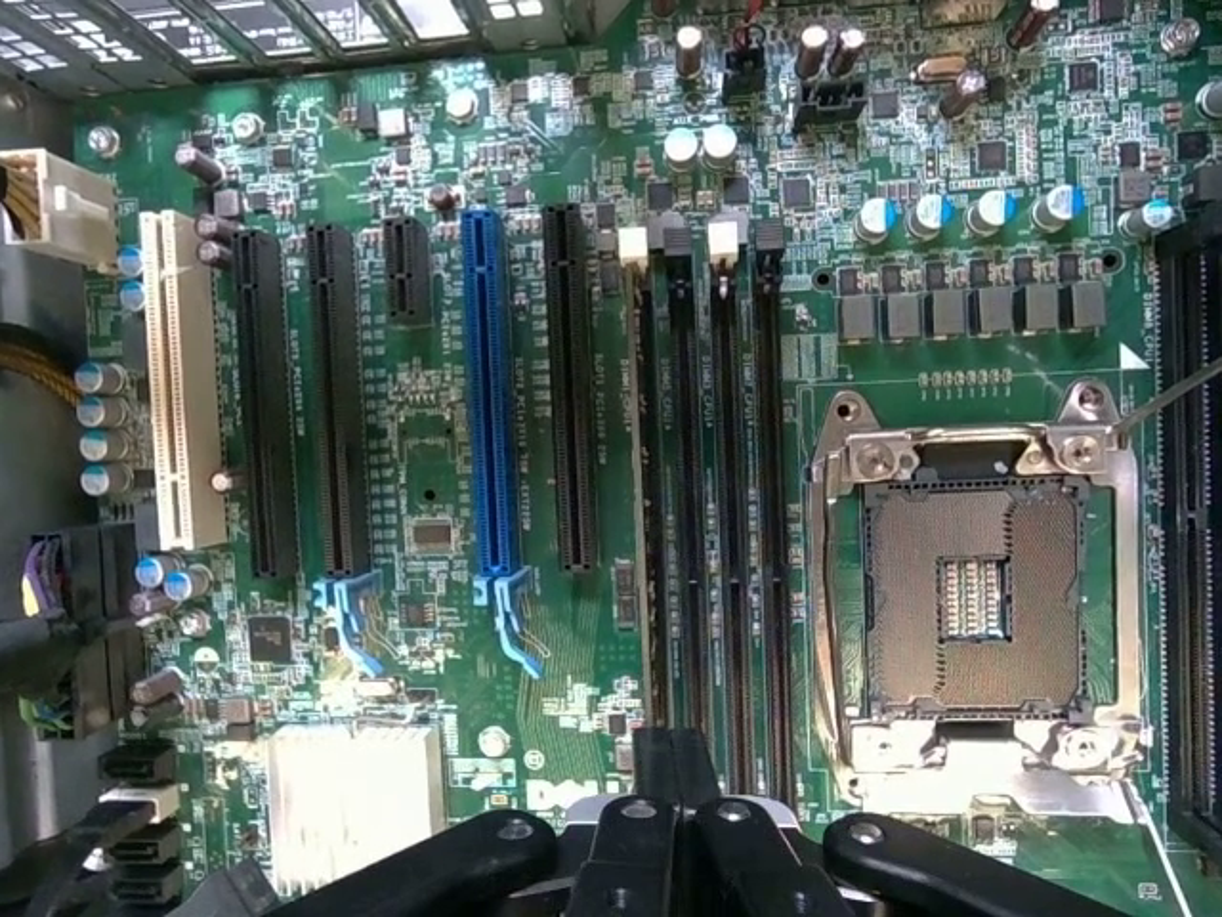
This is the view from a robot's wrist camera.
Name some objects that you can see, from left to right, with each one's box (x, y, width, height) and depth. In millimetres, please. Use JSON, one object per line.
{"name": "green computer motherboard", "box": [76, 0, 1146, 915], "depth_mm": 185}
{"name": "silver heatsink", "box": [267, 724, 178, 170], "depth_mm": 195}

